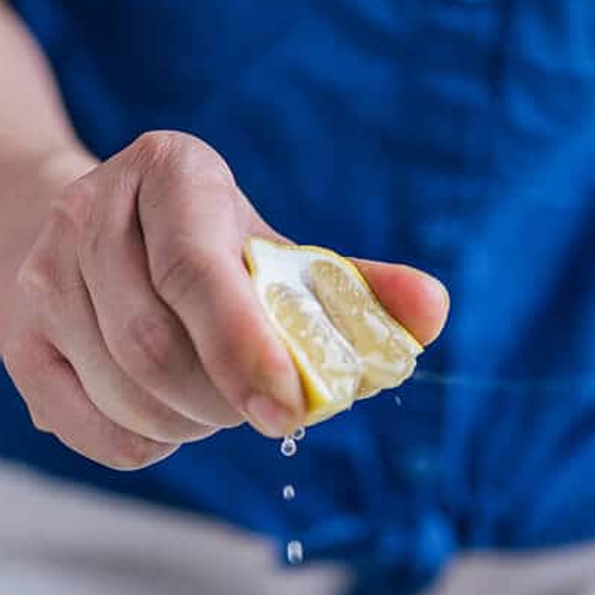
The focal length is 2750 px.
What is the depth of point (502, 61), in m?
0.848
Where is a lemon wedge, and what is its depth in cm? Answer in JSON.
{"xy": [329, 325], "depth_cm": 60.5}
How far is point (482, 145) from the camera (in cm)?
86.1
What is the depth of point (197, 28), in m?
0.865
